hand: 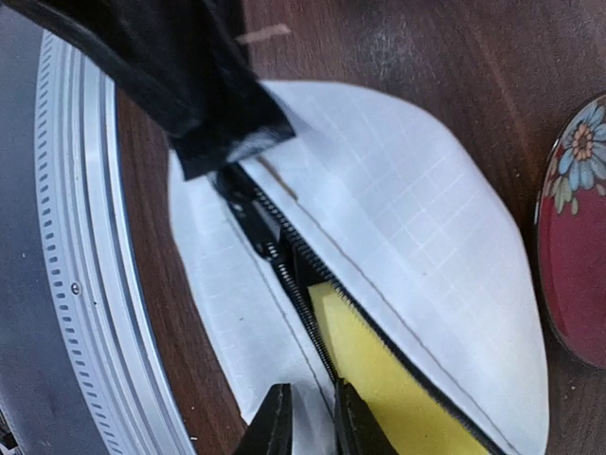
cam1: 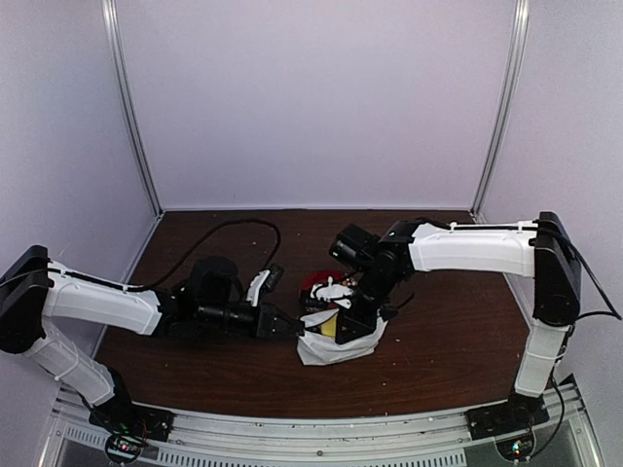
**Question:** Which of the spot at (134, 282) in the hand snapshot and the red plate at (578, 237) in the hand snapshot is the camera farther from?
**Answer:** The spot at (134, 282) in the hand snapshot.

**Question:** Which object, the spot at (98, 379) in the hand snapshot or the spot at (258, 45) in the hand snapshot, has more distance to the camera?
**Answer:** The spot at (98, 379) in the hand snapshot is farther.

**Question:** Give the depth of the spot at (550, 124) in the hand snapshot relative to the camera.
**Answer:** Its depth is about 134 mm.

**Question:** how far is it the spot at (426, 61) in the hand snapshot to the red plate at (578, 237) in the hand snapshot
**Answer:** They're about 125 mm apart.

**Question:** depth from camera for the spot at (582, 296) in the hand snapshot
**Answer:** Estimated at 126 mm.

